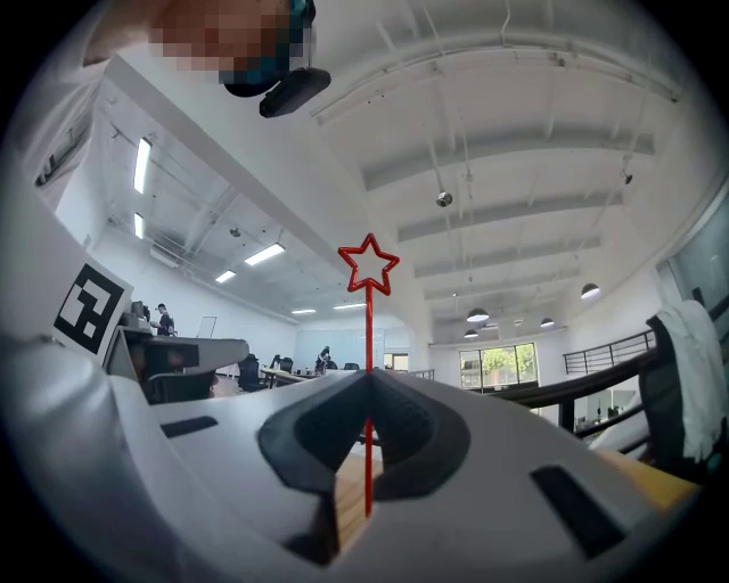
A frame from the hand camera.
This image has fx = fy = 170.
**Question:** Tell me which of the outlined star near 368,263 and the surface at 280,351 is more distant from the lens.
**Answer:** the surface at 280,351

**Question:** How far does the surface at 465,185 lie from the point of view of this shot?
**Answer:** approximately 7.6 feet

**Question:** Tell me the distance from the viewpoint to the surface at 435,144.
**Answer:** approximately 5.9 feet

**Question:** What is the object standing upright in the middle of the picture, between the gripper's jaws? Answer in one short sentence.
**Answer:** It is a red stick with an open star shape on top.

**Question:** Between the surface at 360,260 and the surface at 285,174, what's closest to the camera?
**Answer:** the surface at 285,174

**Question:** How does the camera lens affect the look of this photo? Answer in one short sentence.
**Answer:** The wide fisheye lens bends straight lines and leaves the corners dark.

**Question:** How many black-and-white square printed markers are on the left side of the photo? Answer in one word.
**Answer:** One

